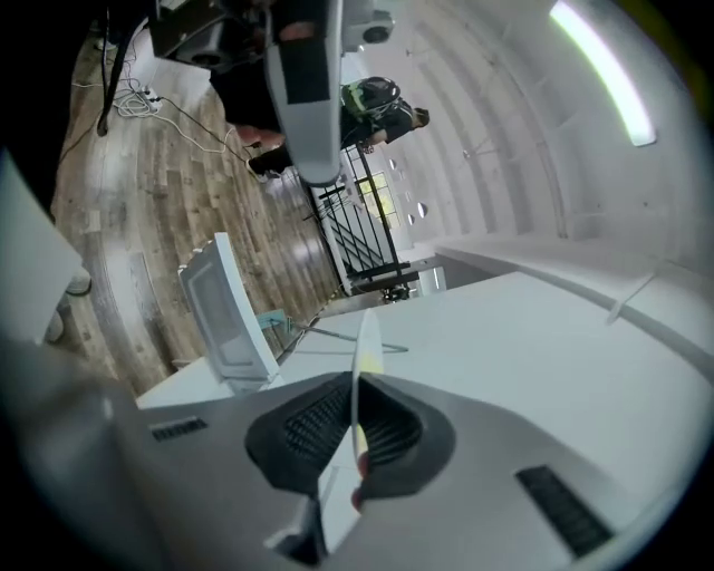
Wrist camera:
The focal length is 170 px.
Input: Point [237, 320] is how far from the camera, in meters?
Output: Its depth is about 0.325 m.
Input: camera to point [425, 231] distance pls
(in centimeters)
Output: It's 513.5 cm away.
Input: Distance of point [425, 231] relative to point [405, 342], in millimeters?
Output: Roughly 5120 mm.
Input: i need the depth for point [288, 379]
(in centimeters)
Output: Around 85.3 cm.
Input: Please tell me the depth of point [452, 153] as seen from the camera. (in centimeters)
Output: Somewhere near 327.0 cm.
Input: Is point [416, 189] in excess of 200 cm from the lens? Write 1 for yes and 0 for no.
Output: 1
